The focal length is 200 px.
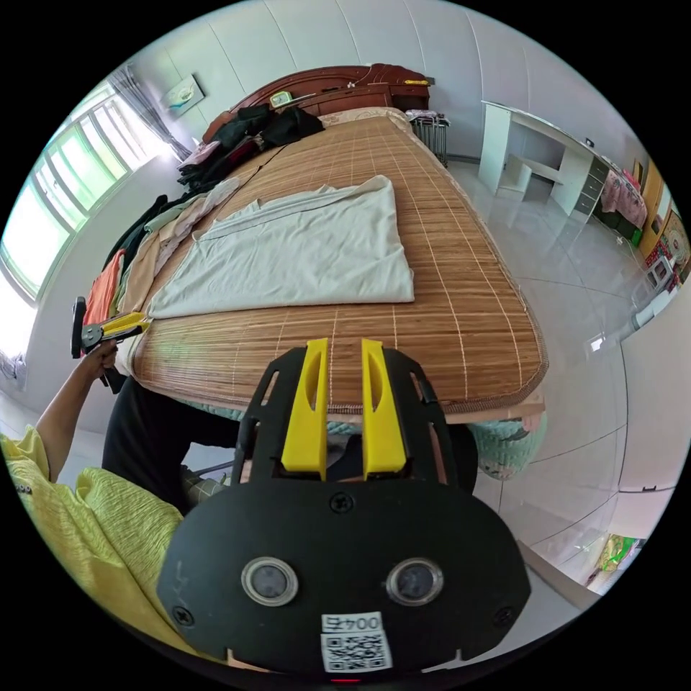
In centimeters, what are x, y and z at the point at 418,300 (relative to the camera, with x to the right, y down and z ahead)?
(8.6, -6.0, 22.7)

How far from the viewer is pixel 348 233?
31.6 cm

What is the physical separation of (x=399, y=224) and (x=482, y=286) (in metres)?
0.189

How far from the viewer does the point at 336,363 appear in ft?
0.691

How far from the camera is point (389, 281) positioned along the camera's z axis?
0.742 feet

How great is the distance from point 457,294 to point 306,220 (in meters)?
0.335

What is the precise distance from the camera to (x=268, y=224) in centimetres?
40.1

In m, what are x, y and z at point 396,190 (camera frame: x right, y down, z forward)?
(0.113, -0.365, 0.364)

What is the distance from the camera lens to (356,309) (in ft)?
0.772

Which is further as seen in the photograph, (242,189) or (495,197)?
(495,197)

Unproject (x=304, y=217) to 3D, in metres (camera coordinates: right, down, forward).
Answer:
(-0.093, -0.289, 0.377)

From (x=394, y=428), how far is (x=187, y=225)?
932 millimetres

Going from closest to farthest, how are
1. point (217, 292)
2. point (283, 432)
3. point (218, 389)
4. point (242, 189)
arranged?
point (283, 432)
point (218, 389)
point (217, 292)
point (242, 189)

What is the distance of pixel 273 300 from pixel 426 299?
8.13 inches

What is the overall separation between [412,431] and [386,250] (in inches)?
10.46

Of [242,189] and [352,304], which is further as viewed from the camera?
[242,189]

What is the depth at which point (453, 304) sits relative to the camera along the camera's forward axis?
0.215m

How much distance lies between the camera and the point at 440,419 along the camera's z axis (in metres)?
0.073

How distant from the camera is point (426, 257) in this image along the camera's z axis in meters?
0.267

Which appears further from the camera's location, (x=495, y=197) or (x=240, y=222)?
(x=495, y=197)

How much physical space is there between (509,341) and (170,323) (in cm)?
58.5

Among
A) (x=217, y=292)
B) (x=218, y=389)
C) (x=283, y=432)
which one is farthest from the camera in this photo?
(x=217, y=292)

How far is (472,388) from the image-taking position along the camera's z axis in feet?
0.576
